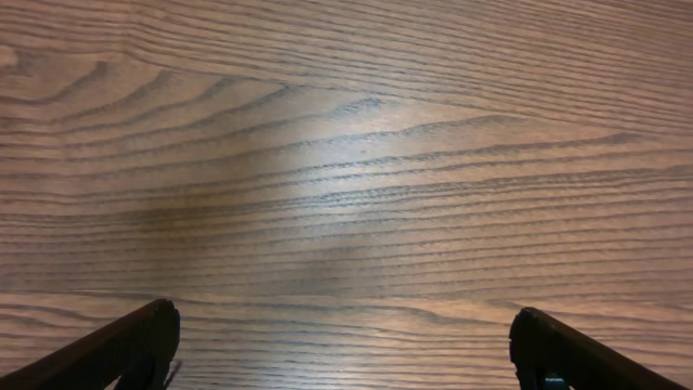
Q1. Compute the norm of the vector from the spot at pixel [598, 269] to the spot at pixel [293, 153]. Answer in centimetres. Return JSON.
A1. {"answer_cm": 22.1}

Q2. Between the spot at pixel [208, 204] and the spot at pixel [85, 354], what's closest to the camera? Return JSON.
A2. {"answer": "spot at pixel [85, 354]"}

Q3. Between the spot at pixel [598, 269] and the spot at pixel [170, 191], which is nearer the lens? Return JSON.
A3. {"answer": "spot at pixel [170, 191]"}

Q4. Judging from the image, how far is the spot at pixel [170, 191] from the spot at pixel [676, 336], in centimetres? Return JSON.
A4. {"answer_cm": 36.0}

Q5. In terms of distance to the camera, which is greater: the spot at pixel [211, 309] or the spot at pixel [676, 336]? Return JSON.
A5. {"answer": "spot at pixel [676, 336]"}

Q6. Along the viewing direction, how far away is the spot at pixel [293, 153], in centimetres? Return JSON.
A6. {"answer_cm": 19.8}

Q7. How far is the spot at pixel [85, 354] located from the spot at pixel [208, 204], in centimetres? Return JSON.
A7. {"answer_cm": 13.3}

